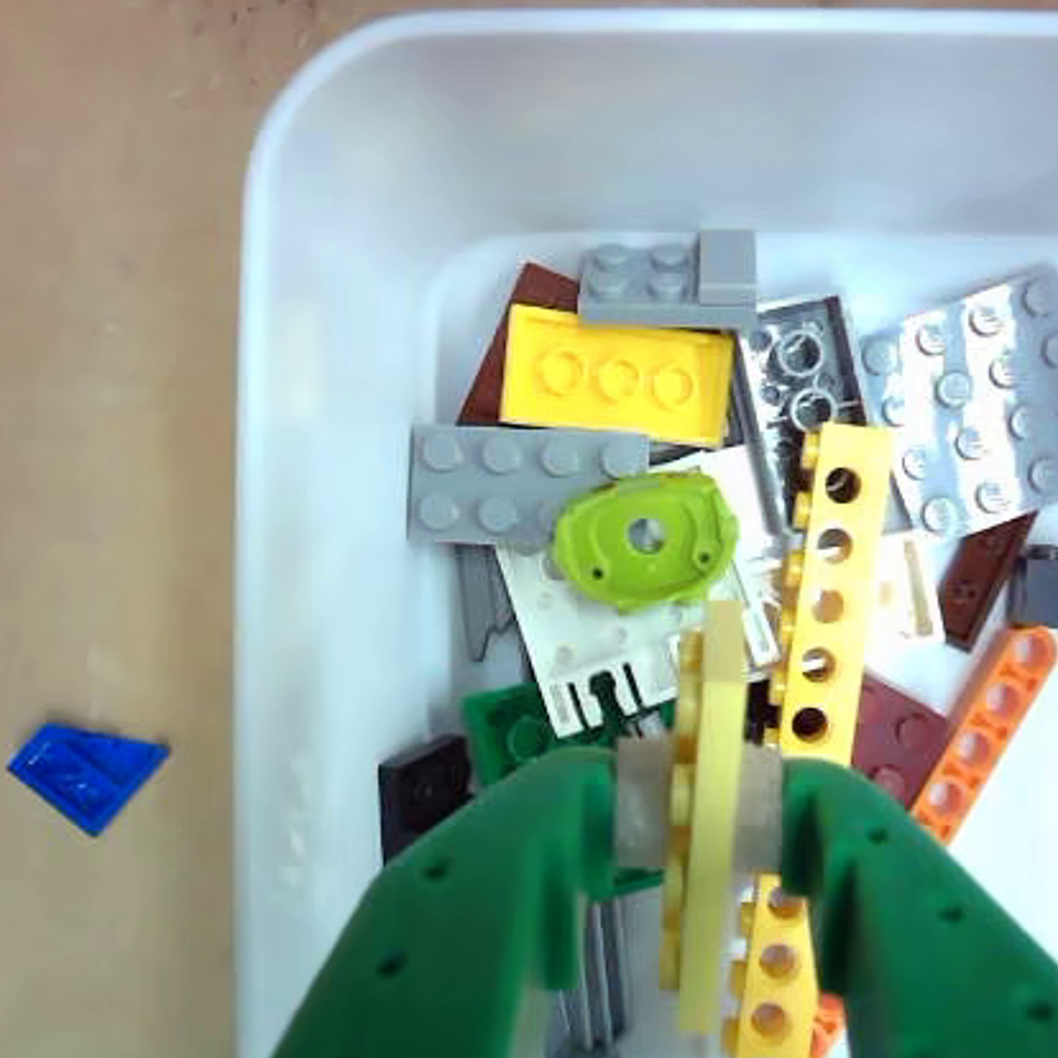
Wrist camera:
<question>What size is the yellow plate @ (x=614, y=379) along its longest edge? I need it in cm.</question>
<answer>5.4 cm end to end.</answer>
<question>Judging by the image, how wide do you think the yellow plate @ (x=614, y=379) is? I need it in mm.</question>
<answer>23 mm or so.</answer>
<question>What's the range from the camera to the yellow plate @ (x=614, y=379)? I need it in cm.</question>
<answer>It's about 20.6 cm away.</answer>
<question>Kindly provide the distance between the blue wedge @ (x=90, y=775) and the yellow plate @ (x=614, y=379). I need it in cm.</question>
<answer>About 17.4 cm apart.</answer>
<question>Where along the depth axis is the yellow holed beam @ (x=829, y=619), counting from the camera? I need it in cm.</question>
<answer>Depth: 19.8 cm.</answer>
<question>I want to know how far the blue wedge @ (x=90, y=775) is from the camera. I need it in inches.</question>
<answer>9.4 in.</answer>
